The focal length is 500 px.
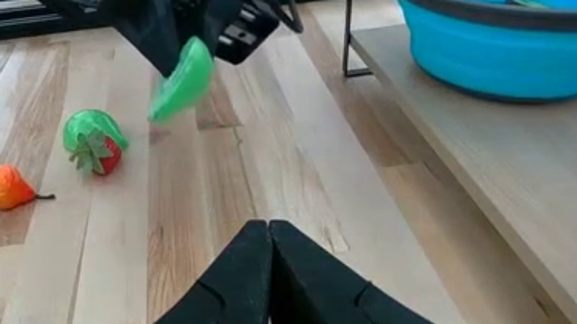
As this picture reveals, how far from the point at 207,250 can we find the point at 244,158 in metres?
0.10

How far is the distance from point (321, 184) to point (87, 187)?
0.18m

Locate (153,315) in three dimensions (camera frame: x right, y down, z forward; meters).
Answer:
(-0.080, 0.090, 0.289)

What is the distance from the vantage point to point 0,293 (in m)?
0.30

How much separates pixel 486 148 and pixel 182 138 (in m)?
0.24

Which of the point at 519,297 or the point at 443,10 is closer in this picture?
the point at 519,297

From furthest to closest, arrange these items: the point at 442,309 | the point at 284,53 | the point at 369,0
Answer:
the point at 369,0 → the point at 284,53 → the point at 442,309

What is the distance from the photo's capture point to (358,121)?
45.7 centimetres

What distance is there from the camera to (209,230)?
1.136ft

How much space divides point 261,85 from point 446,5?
219 mm

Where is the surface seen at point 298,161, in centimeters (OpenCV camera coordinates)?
(0.7, -0.1, 40.9)

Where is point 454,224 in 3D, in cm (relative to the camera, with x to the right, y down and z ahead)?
(10.9, 4.1, 35.3)

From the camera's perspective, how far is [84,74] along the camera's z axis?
54.3 cm

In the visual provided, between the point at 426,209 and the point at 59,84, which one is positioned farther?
the point at 59,84

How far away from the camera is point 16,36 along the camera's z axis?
0.64 meters

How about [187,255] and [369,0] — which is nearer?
[187,255]

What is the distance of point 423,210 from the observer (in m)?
0.36

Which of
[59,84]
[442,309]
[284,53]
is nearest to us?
[442,309]

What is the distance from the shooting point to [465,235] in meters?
0.34

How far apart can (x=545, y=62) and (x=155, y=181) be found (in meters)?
0.28

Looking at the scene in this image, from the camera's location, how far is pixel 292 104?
481 mm

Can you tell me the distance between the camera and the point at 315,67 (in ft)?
1.78

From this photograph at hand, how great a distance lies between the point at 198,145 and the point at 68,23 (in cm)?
35.2
